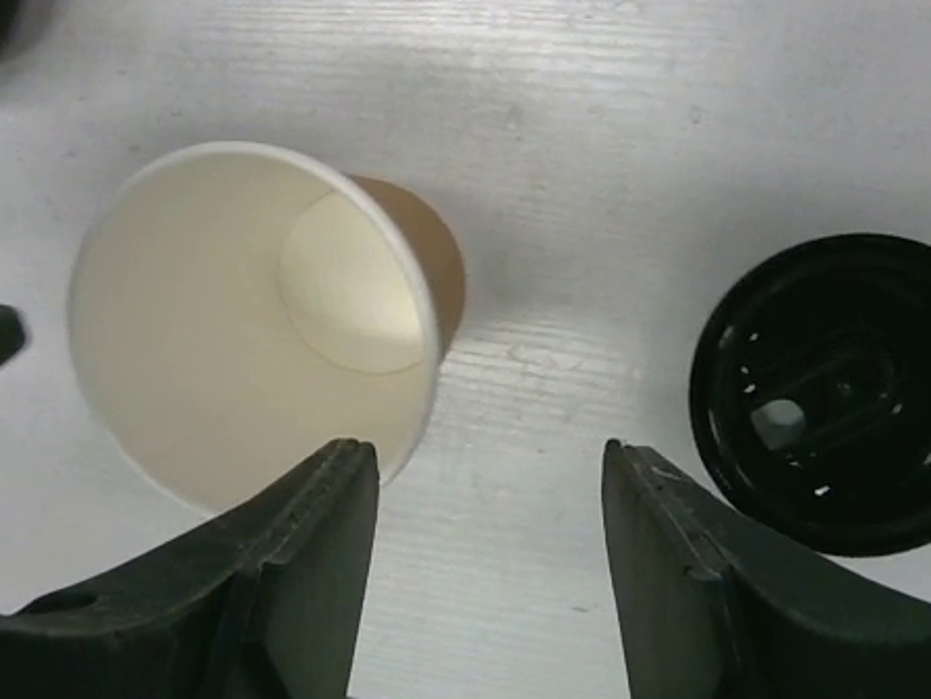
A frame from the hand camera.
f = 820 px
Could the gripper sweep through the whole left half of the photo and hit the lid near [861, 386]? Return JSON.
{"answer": "no"}
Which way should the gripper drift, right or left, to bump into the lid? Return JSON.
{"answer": "right"}
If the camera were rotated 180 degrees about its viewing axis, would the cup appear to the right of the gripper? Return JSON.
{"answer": "yes"}
